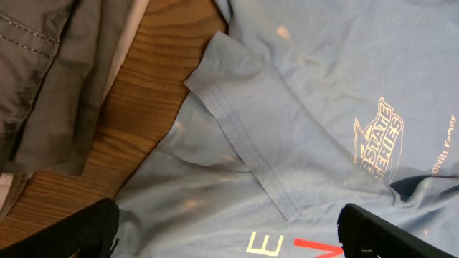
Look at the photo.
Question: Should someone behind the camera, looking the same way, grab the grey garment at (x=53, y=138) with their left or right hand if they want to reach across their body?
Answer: right

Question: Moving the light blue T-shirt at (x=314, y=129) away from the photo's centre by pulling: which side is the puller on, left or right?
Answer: right

